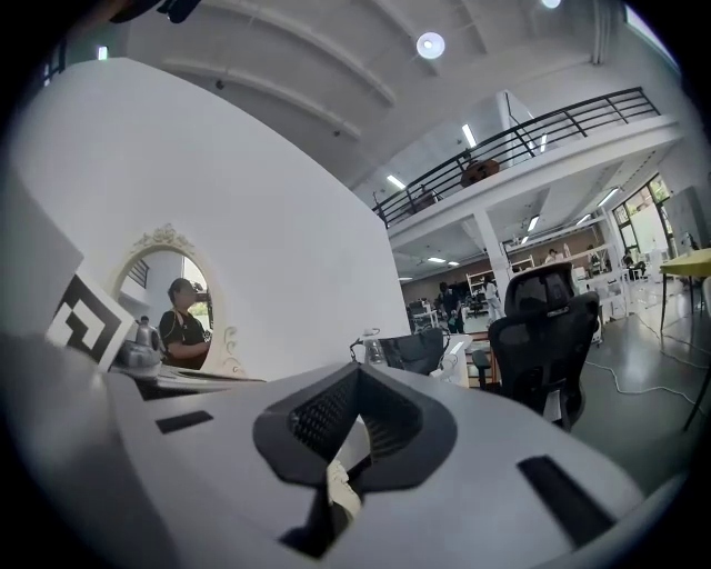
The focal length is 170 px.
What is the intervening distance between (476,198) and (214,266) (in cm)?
340.8

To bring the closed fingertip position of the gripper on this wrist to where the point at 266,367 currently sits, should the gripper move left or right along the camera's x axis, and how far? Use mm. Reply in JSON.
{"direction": "left", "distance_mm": 405}

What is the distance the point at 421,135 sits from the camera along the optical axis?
10.443 feet

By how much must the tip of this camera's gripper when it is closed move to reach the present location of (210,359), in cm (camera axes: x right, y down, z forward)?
(-57.5, 24.5, 39.5)

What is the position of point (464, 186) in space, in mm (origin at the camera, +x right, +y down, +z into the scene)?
(2154, -1984, 2828)

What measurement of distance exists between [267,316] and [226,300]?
0.638 feet

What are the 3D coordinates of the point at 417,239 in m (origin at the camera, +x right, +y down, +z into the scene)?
(1.190, -0.902, 3.299)

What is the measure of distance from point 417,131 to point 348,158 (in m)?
1.900

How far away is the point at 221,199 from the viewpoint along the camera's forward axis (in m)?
0.657

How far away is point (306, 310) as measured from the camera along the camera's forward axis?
0.870 m

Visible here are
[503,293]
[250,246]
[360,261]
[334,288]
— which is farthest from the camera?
[503,293]

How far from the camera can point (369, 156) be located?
153.38 inches

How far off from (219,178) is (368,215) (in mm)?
1237

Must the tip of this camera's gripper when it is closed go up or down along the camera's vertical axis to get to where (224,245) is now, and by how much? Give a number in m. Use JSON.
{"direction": "up", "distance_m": 0.229}

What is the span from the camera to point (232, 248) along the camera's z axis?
669 millimetres

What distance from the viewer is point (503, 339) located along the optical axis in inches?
20.01

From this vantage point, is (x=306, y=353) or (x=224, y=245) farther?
(x=306, y=353)

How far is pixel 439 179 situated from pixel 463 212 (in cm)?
136.1

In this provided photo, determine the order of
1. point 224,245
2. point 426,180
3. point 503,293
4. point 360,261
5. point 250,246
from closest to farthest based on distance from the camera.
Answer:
point 224,245
point 250,246
point 360,261
point 503,293
point 426,180

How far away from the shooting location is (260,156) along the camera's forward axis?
2.824 ft

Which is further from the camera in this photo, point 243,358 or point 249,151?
point 249,151

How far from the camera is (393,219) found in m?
3.687

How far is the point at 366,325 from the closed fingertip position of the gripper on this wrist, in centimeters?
108.5

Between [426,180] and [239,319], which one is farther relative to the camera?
[426,180]

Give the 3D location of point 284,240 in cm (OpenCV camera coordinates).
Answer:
(-41.2, -23.9, 88.1)

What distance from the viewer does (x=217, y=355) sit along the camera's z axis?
1.719 feet

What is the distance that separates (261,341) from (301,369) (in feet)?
0.797
